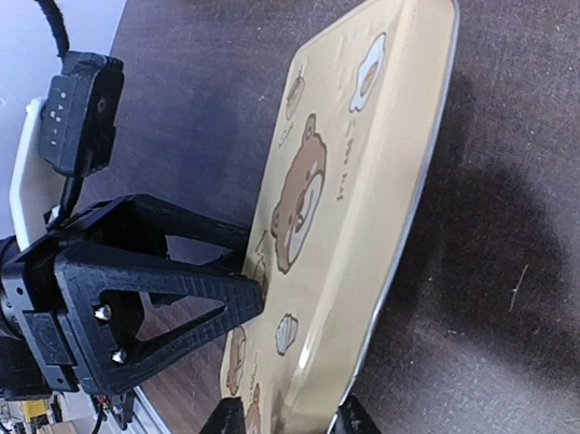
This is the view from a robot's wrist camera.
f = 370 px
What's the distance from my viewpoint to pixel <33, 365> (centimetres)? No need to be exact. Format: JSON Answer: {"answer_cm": 29}
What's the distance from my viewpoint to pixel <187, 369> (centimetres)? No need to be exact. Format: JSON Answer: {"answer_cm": 25}
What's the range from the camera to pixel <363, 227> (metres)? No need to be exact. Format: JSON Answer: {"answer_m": 0.07}
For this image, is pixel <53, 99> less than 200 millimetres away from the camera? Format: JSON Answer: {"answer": true}
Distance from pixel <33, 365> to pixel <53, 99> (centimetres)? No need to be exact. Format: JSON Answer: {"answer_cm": 31}
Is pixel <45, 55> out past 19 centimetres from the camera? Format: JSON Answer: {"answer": true}
